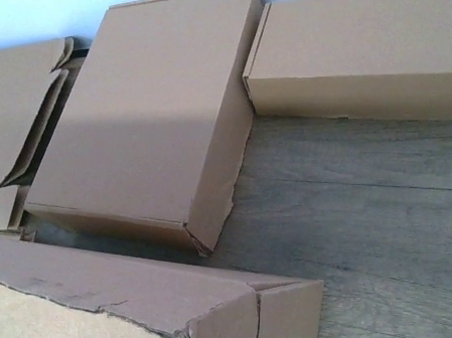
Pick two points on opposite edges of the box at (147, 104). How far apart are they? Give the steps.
Physical span ≈ 19.4 cm
Edge pixels: (75, 87), (249, 130)
Apparent span = √((249 - 75)² + (130 - 87)²) = 179 px
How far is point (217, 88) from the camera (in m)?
0.35
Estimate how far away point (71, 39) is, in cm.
53.8
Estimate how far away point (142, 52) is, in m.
0.40
